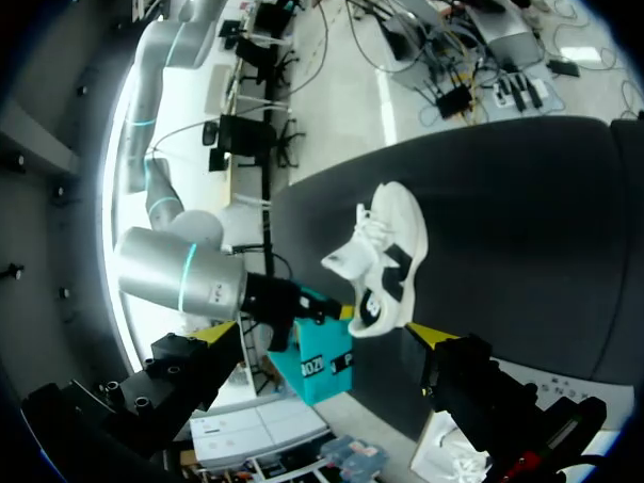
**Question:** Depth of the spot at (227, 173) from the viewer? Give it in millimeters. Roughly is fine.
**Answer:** 2589 millimetres

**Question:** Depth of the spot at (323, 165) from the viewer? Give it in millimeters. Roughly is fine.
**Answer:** 2042 millimetres

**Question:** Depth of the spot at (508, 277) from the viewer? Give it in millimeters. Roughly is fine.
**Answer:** 243 millimetres

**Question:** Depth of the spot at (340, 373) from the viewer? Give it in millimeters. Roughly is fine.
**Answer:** 567 millimetres

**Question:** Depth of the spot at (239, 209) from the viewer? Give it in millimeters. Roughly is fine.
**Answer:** 3111 millimetres

